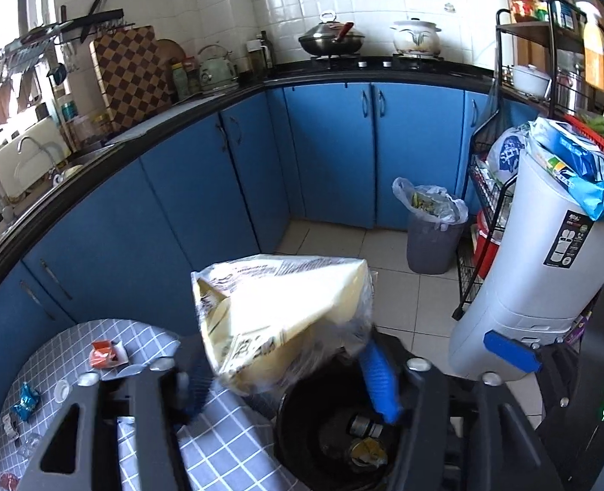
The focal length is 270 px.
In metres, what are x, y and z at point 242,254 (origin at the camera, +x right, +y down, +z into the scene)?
(-0.236, 0.036, 1.030)

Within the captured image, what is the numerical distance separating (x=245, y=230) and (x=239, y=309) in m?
0.96

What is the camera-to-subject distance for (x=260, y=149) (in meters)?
1.03

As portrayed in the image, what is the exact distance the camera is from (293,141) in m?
1.13

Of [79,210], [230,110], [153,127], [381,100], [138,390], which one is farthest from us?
[381,100]

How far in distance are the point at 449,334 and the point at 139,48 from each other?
5.360ft

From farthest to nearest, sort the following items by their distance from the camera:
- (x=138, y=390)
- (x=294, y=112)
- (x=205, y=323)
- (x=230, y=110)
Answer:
1. (x=294, y=112)
2. (x=230, y=110)
3. (x=205, y=323)
4. (x=138, y=390)

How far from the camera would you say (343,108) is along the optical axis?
94.4cm

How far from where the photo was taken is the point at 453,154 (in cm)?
91.1

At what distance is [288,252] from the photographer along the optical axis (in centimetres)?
128.5

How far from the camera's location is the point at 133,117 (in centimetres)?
80.0

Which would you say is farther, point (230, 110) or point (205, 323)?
point (230, 110)

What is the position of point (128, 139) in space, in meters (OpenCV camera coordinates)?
(-0.431, -0.270, 0.523)

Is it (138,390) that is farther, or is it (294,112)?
(294,112)

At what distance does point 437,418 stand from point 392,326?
94.2 cm

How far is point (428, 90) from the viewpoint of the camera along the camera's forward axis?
787 mm

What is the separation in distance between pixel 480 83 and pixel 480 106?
92mm

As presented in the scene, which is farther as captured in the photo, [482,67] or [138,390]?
[482,67]

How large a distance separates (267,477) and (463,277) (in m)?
0.96

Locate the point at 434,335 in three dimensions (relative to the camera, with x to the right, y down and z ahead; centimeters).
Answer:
(48.9, 32.3, 84.8)

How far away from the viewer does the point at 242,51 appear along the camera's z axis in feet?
3.68

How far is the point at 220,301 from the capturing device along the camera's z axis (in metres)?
0.10

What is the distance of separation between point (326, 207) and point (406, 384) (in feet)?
4.15
